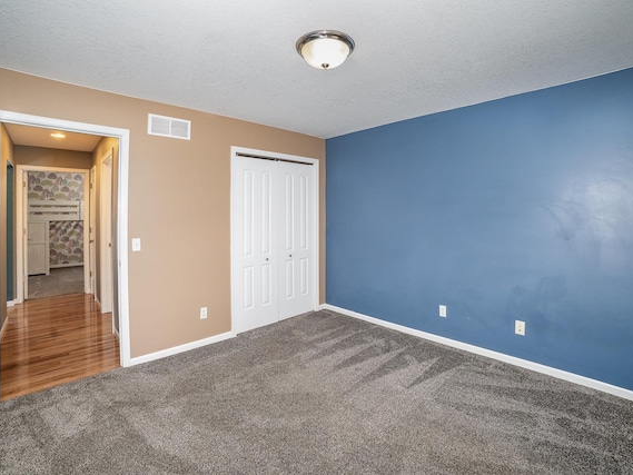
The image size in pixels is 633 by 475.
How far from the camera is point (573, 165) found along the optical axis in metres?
2.68

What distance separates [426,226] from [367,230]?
852mm

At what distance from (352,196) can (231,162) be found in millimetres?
1670

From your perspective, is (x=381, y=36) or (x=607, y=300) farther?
(x=607, y=300)

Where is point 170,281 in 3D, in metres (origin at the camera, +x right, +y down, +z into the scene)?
(-1.49, 0.46, 3.32)

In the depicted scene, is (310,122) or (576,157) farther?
(310,122)

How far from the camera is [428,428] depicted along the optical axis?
7.06 ft

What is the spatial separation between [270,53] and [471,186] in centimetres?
231

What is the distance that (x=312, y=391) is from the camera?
2.61 metres

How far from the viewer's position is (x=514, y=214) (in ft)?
9.91

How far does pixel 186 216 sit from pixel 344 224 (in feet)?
7.04

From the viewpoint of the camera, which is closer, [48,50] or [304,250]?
[48,50]

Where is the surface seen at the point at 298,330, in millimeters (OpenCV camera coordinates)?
(-218, 1144, 3962)

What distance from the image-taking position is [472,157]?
3279 millimetres

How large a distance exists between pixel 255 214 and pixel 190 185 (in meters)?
0.89

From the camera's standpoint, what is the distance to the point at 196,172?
11.4 ft

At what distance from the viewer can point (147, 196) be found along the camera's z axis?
10.3ft

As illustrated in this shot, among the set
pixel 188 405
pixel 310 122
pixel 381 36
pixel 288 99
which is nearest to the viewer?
pixel 381 36

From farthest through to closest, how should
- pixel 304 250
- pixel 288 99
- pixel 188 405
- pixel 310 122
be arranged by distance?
pixel 304 250
pixel 310 122
pixel 288 99
pixel 188 405

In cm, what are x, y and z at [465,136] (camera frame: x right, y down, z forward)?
(153, -104, 331)

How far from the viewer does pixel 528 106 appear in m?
2.88

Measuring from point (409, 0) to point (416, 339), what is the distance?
3185 mm

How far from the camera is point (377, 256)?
421 cm
